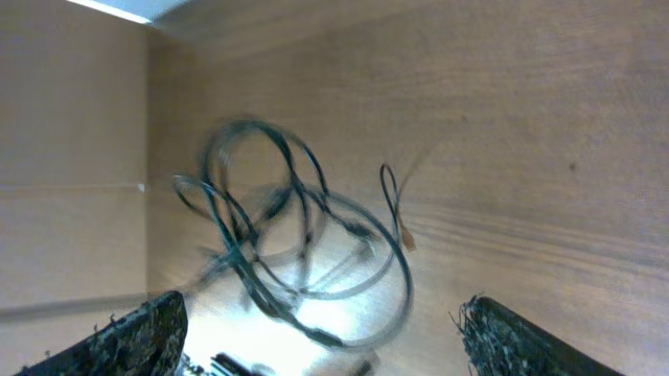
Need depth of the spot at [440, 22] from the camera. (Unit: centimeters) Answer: 38.2 centimeters.
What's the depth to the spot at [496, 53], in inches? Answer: 13.6 inches.
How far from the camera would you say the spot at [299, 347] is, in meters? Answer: 0.545 meters.
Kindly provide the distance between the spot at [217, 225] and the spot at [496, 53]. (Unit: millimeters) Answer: 566 millimeters.
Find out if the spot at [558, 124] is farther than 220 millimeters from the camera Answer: Yes.
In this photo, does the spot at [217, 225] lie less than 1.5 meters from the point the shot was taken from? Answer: Yes.
